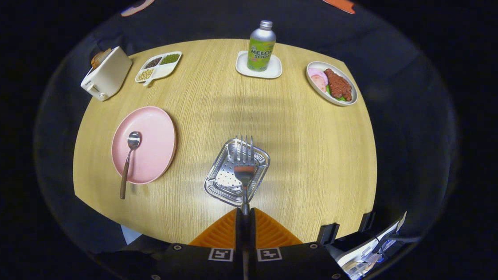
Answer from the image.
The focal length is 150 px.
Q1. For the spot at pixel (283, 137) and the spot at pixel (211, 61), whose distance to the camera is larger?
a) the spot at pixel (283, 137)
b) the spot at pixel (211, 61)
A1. b)

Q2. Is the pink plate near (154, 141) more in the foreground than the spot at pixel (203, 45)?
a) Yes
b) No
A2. a)

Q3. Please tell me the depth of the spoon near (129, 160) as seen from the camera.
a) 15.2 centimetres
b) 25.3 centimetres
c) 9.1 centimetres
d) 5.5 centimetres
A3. b)

